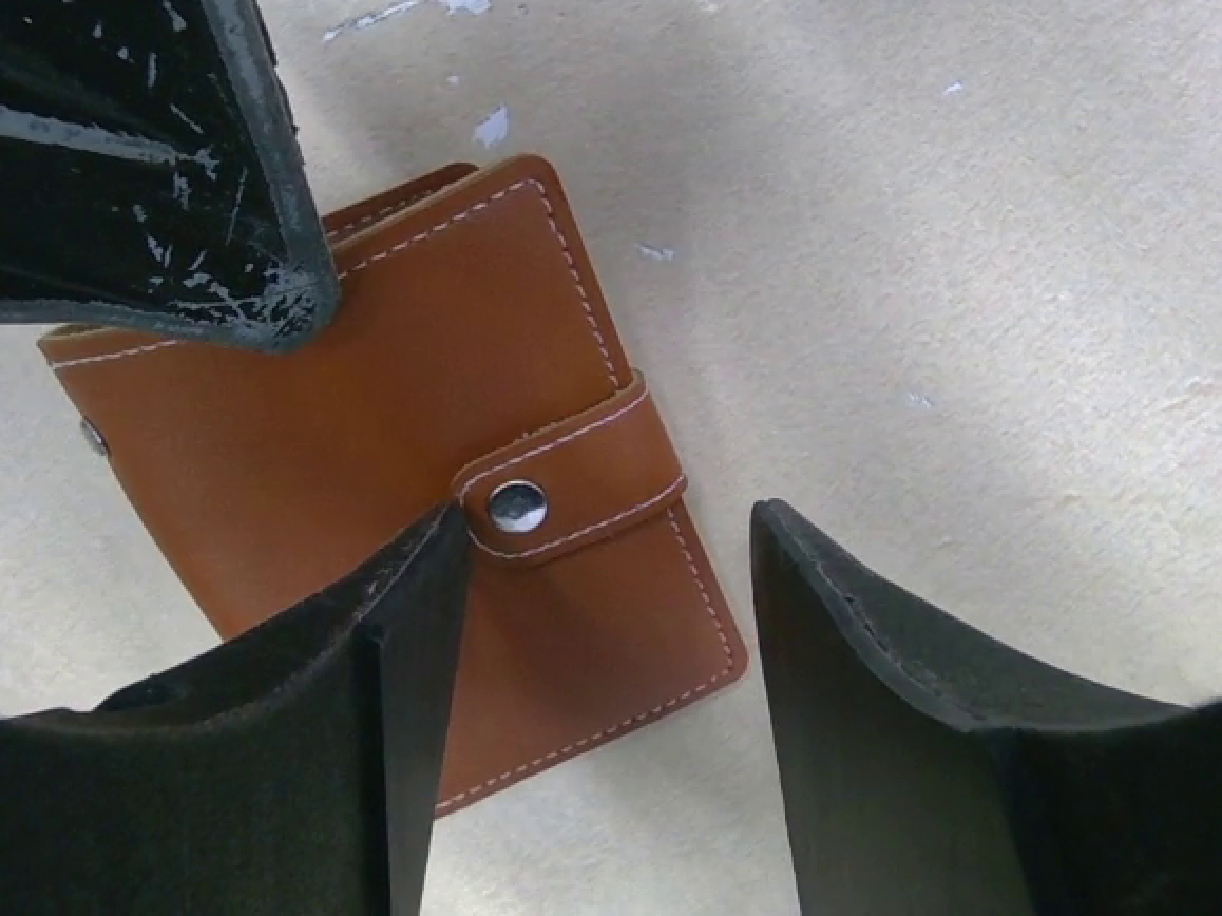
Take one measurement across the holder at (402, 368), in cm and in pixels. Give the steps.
Actual size ≈ 8.1 cm
Opposite edges: (193, 598), (650, 400)
Size in pixels = √((650 − 193)² + (598 − 400)²) = 498 px
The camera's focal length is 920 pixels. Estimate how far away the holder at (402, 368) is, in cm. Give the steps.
Depth = focal length × actual size / size in pixels = 920 × 8.1 / 498 = 15.0 cm
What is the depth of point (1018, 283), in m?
0.164
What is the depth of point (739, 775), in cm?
17.8
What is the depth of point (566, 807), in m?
0.180
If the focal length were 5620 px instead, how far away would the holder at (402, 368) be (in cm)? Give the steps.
Depth = focal length × actual size / size in pixels = 5620 × 8.1 / 498 = 91.4 cm
